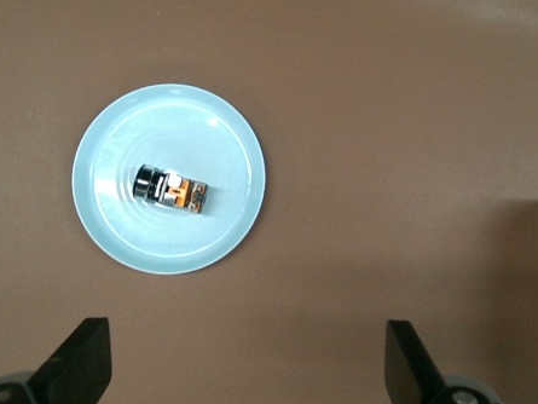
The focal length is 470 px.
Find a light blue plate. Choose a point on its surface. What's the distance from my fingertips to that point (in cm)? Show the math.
Where the fingertips would meet: at (247, 345), depth ≈ 16.4 cm
Light blue plate: at (180, 130), depth ≈ 47.7 cm
Ahead = object depth - fingertip depth = 47.7 - 16.4 = 31.3 cm
Right of the fingertips ≈ -8.8 cm
Down from the fingertips ≈ -10.1 cm
Straight-line distance = sqrt(ahead^2 + right^2 + down^2) = sqrt(31.3^2 + (-8.8)^2 + (-10.1)^2) = 34.0 cm
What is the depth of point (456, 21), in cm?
51.9
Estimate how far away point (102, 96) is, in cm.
47.9
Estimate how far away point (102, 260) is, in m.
0.460
